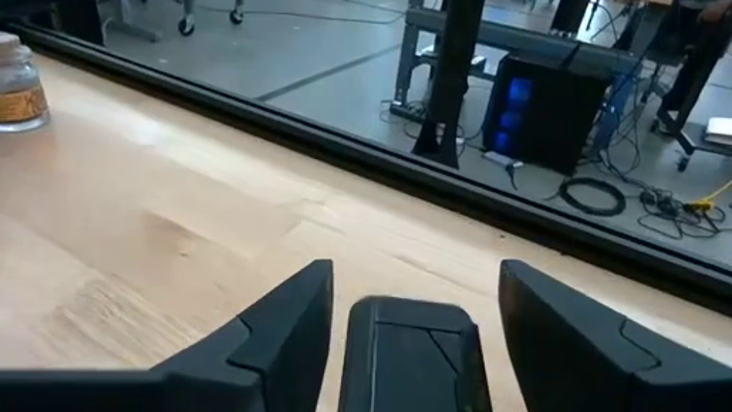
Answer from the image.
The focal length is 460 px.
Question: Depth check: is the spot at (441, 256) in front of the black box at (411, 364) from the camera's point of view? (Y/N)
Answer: N

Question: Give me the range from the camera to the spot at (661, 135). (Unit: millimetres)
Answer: 2758 millimetres

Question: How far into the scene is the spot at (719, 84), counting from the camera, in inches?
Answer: 128.0 inches

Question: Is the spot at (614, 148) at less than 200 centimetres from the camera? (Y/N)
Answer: N

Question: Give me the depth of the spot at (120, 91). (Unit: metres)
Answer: 0.409 metres

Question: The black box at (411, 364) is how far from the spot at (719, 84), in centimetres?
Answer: 414.6 centimetres

